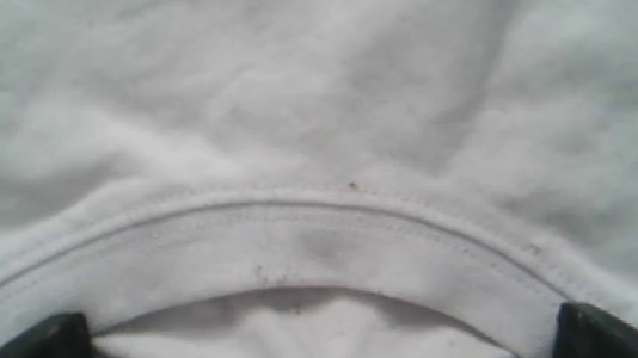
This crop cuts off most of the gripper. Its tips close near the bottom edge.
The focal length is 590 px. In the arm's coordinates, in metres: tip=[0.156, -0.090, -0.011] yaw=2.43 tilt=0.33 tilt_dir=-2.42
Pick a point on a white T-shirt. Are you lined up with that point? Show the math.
White T-shirt: pixel (320, 173)
Spot straight below the gripper: (321, 347)
Offset right in the image ~ 0.001 m
Offset up in the image ~ 0.036 m
Image right, in the arm's axes = (cos(yaw), sin(yaw)) = (cos(2.43), sin(2.43)) = (-0.757, 0.653)
Image up, in the arm's axes = (-sin(yaw), cos(yaw)) = (-0.653, -0.757)
Move = offset right * image right + offset up * image up = 0.001 * (-0.757, 0.653) + 0.036 * (-0.653, -0.757) = (-0.024, -0.027) m
Target = tip + move = (0.156, -0.090) + (-0.024, -0.027) = (0.132, -0.117) m
Length of the move = sqrt((-0.024)**2 + (-0.027)**2) = 0.036 m
Lined up (within 0.02 m)? 0.036 >= 0.02, so no
